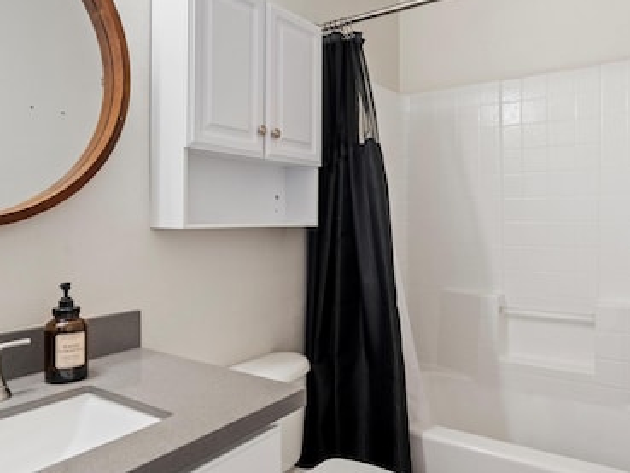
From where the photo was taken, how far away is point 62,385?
107cm

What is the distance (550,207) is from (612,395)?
0.81 m

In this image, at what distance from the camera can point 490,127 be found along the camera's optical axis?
7.50ft

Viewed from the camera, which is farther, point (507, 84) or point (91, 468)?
point (507, 84)

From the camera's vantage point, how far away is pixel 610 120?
1.99m

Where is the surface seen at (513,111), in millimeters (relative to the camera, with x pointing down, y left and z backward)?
(-589, -935, -2225)

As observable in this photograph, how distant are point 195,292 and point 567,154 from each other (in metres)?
1.67

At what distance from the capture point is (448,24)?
8.05ft

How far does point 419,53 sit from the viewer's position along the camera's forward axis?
256cm

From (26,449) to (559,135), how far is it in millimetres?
2160

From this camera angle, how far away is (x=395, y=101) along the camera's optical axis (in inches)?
100.0

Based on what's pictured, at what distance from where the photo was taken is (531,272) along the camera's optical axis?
2198 millimetres

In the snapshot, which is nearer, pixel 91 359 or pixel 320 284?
pixel 91 359

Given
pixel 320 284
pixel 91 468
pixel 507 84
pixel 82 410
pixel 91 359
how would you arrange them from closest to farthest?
pixel 91 468, pixel 82 410, pixel 91 359, pixel 320 284, pixel 507 84

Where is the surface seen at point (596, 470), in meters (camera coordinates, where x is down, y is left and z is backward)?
(0.69, -0.84, -1.44)

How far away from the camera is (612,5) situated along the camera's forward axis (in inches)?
79.6

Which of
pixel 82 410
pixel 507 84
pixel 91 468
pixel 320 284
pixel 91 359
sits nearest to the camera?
pixel 91 468

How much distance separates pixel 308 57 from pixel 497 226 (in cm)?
122

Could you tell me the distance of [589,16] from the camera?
6.80 ft

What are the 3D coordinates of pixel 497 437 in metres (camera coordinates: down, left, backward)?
(0.91, -0.83, -2.22)

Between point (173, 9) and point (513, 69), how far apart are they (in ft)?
5.43

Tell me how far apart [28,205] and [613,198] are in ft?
6.86

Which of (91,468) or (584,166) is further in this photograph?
(584,166)
